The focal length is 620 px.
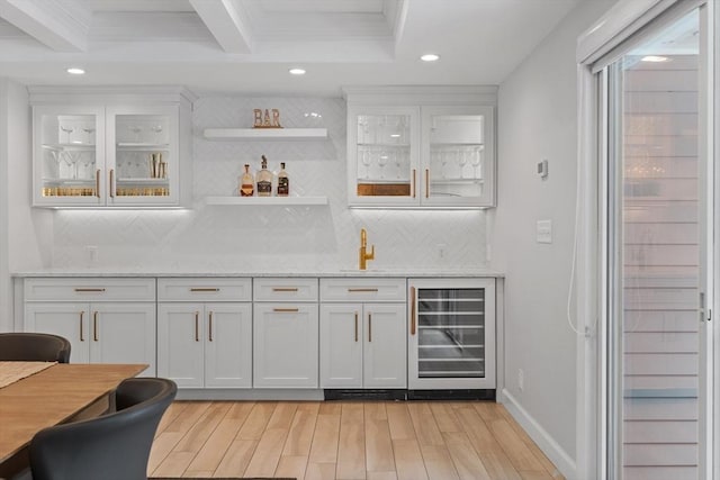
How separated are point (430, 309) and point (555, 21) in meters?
2.22

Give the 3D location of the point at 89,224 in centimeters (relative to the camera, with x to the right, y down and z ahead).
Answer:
(-226, -13, 520)

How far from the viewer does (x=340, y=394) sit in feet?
15.4

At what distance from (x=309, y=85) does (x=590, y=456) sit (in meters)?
3.22

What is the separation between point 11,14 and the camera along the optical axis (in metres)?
3.29

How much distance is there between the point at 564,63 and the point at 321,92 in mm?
2218

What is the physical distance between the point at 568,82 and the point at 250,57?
205 centimetres

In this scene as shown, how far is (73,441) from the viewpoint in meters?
1.57

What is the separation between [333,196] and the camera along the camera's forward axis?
5223 mm

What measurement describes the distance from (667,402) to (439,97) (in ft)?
10.1

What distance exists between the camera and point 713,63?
6.52 ft

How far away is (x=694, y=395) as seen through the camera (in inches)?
85.5

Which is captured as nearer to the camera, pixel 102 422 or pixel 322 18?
pixel 102 422

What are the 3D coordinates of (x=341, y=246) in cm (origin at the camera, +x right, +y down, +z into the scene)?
(-16, 6, 524)

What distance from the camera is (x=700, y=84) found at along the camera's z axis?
2062 millimetres

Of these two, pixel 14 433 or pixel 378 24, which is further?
pixel 378 24

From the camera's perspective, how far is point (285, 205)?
5.12 m

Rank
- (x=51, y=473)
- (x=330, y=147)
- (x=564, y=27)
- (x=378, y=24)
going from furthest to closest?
(x=330, y=147)
(x=378, y=24)
(x=564, y=27)
(x=51, y=473)

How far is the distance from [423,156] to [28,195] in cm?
307

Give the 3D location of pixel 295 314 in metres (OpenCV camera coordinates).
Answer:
(-0.48, 0.56, 4.65)

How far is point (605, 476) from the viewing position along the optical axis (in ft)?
9.73

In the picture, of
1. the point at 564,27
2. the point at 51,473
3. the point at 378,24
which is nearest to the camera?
the point at 51,473
